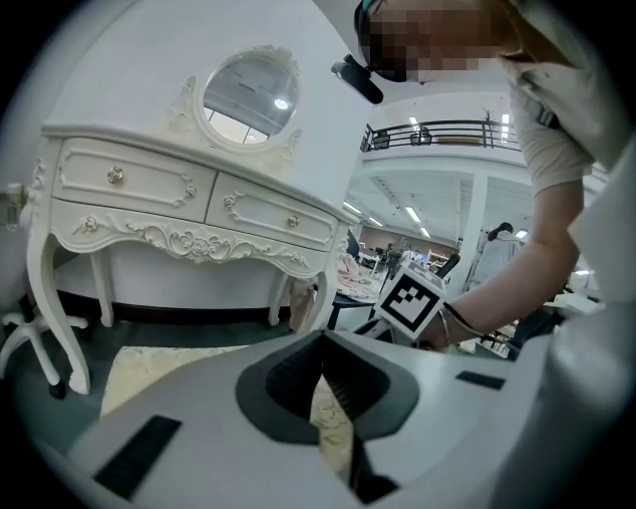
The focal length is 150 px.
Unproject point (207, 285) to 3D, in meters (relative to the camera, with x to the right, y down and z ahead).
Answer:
(-0.570, 0.160, 0.669)

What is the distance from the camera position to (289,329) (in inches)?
36.90

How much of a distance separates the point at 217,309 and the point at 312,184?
90.4 cm

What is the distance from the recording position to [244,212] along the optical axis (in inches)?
12.86

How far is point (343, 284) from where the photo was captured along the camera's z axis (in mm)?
729

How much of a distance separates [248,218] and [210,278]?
0.551 meters

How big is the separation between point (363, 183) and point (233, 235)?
388.0 cm

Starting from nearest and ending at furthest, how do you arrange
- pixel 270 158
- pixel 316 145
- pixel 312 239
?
pixel 312 239, pixel 270 158, pixel 316 145

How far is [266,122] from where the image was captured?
60.4cm

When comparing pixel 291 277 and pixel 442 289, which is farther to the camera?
pixel 291 277

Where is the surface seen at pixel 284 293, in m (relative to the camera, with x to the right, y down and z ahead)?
(-0.202, 0.236, 0.880)

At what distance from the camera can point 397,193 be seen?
3.592 metres

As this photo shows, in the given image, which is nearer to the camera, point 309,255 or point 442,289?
point 442,289

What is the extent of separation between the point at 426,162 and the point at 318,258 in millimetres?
2821

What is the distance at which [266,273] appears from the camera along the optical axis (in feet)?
2.853

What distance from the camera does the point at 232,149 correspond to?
1.725 ft

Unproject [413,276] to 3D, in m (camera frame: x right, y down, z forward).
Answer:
(0.111, 0.026, 0.157)

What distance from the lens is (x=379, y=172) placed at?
2.739m

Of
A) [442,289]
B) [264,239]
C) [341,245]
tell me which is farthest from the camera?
[341,245]

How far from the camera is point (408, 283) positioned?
15.9 cm

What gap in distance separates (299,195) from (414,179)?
3235mm

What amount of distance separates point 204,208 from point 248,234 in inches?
4.61

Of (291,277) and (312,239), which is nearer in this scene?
(312,239)
